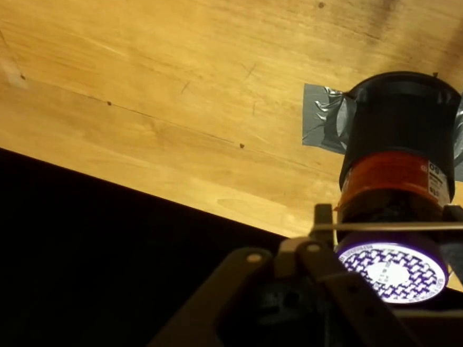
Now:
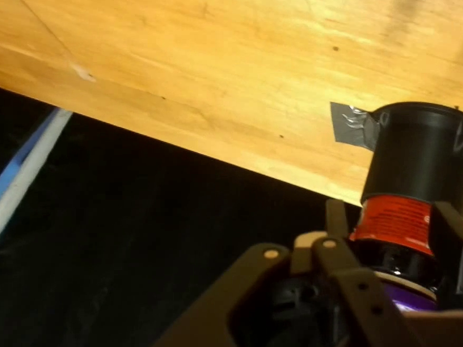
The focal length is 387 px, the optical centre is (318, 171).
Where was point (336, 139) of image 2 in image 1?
[304, 141]
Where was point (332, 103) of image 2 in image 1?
[306, 86]
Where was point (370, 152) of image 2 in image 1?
[339, 155]
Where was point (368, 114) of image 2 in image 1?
[343, 95]
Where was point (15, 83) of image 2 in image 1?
out of view
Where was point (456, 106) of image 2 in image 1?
[435, 73]
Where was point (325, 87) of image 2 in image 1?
[302, 62]
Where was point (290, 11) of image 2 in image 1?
out of view
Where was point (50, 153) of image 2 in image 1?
out of view
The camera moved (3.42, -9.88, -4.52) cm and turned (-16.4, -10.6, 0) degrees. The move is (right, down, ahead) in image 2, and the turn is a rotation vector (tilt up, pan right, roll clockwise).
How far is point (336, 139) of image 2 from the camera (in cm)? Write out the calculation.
Match in image 1: (304, 141)
Lens distortion: small
Without the rotation = (304, 141) rotated by (16.4, 10.6, 0) degrees = (378, 22)
Shift in y = 22 - 139 = -117 px
Pixels from centre = 22 - 171 = -149 px
Depth = (focal length · move down - pixels from centre · move ahead) / shift = (387 · (-9.88) - (-149) · (-4.52)) / (-117) = (-3823.56 - 673.48) / (-117) = -4497.04 / (-117) = 38.4 cm
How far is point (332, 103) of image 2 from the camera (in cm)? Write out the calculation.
Match in image 1: (306, 86)
Lens distortion: small
Without the rotation = (306, 86) rotated by (16.4, 10.6, 0) degrees = (381, -44)
Shift in y = -44 - 103 = -147 px
Pixels from centre = -44 - 171 = -215 px
Depth = (focal length · move down - pixels from centre · move ahead) / shift = (387 · (-9.88) - (-215) · (-4.52)) / (-147) = (-3823.56 - 971.8) / (-147) = -4795.36 / (-147) = 32.6 cm
